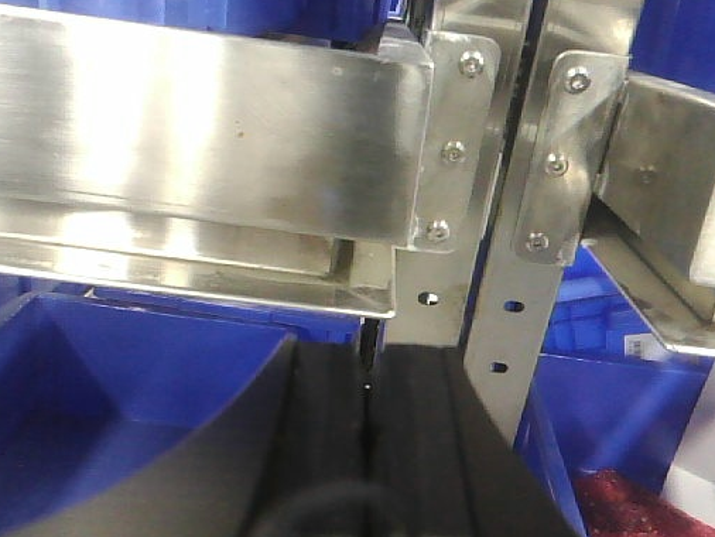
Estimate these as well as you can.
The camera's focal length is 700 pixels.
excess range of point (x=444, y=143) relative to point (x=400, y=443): 28.4 cm.
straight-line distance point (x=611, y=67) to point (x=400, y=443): 32.7 cm.
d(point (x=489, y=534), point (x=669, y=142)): 27.9 cm.
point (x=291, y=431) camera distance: 9.0 cm.
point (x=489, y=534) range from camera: 7.1 cm.
